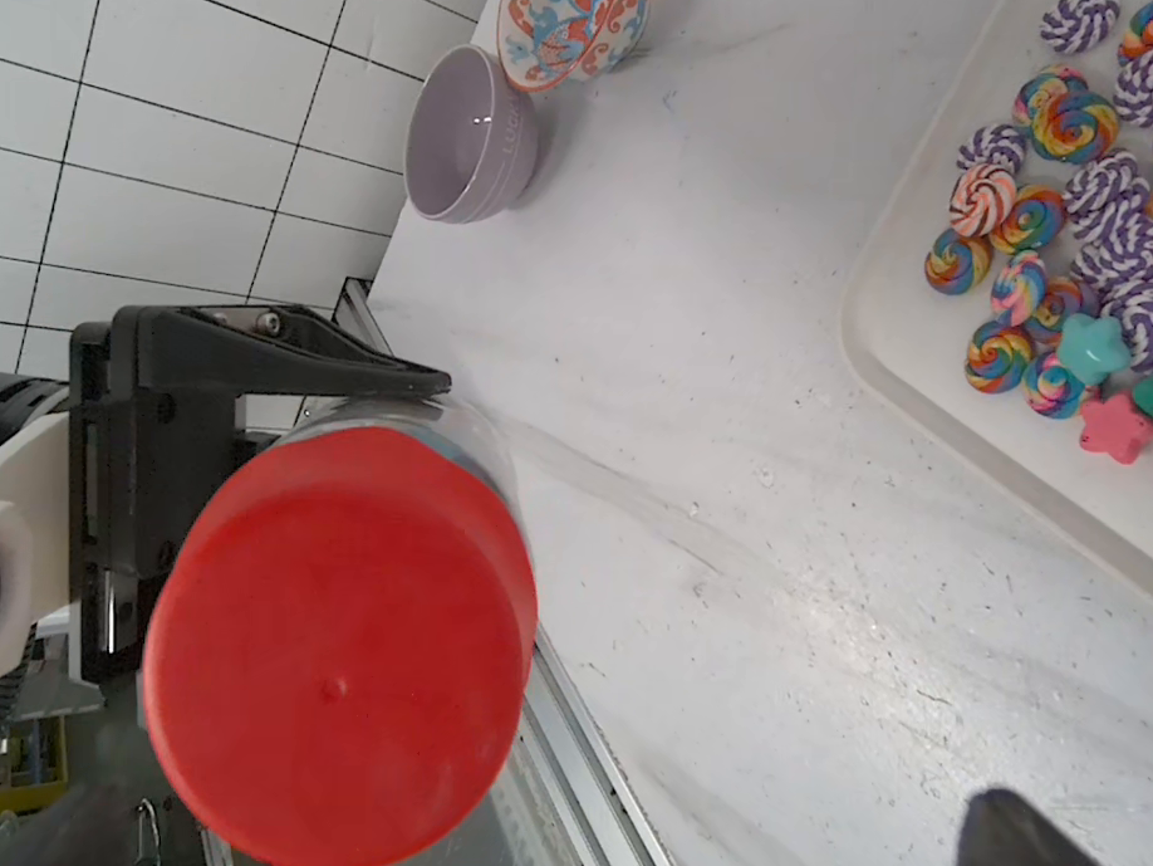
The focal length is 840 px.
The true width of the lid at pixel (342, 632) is 0.062 meters.
